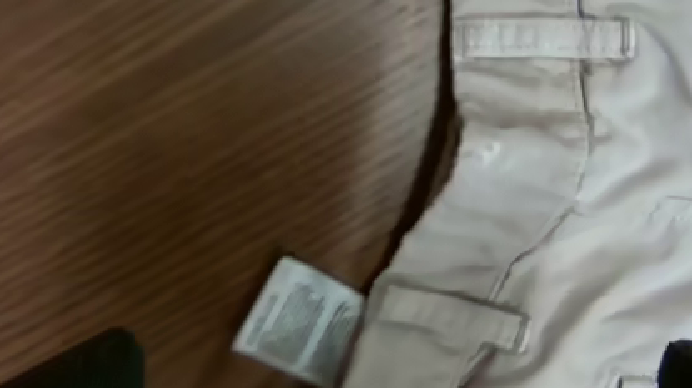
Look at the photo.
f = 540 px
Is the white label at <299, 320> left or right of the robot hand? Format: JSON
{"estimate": "left"}
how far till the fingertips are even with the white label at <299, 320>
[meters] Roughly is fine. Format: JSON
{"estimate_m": 0.08}
